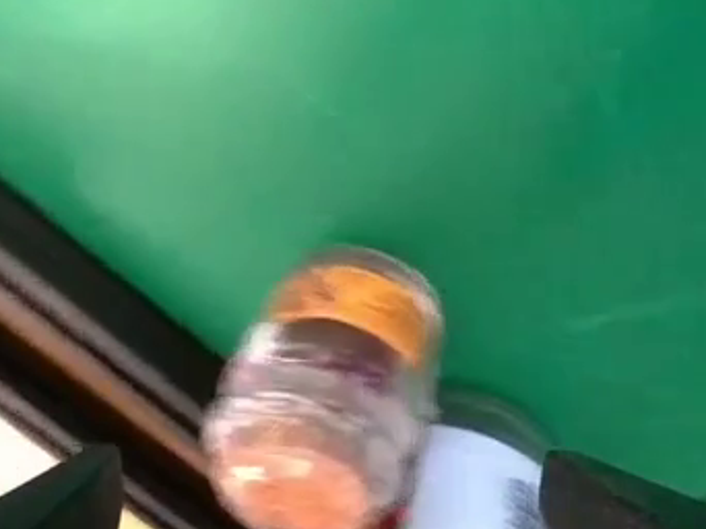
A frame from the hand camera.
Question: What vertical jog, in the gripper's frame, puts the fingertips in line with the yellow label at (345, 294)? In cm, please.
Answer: 2.1 centimeters up

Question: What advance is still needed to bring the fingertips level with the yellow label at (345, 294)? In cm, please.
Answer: 4.1 centimeters

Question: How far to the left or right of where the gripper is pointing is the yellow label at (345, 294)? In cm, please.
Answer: 0.9 centimeters to the right

